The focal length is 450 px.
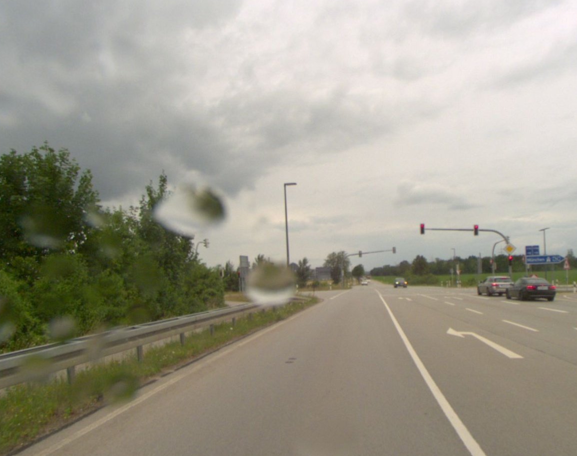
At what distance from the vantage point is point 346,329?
46.7 ft

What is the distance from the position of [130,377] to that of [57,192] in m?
9.13

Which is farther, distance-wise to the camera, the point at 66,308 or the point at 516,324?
the point at 516,324

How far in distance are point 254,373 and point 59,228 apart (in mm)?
9137

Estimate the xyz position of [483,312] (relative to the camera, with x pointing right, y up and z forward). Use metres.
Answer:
(8.41, -3.64, 18.71)

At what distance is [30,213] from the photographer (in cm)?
1462

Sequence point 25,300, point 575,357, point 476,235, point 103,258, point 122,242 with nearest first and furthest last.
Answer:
point 575,357
point 25,300
point 103,258
point 122,242
point 476,235

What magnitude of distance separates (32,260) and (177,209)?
7.98 metres

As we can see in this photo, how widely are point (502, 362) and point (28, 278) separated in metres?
13.4

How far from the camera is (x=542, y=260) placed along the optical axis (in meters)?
39.9

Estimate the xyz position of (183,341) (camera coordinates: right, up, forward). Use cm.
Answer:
(-234, -258, 1020)

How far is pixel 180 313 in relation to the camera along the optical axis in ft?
64.1

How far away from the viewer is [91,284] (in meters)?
13.4

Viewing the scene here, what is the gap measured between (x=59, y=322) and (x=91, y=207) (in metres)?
4.04

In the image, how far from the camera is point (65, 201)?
14.7 meters

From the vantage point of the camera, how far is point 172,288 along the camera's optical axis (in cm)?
1995

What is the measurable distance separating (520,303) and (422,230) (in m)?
18.0

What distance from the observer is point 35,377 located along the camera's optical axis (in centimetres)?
527

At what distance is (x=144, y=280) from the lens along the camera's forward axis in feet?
55.7

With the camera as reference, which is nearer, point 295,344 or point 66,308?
point 295,344

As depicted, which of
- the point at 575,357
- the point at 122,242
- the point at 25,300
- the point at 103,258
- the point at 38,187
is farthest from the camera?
the point at 122,242

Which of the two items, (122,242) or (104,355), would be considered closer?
(104,355)

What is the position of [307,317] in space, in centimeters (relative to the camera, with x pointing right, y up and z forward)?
(82, -373, 1841)
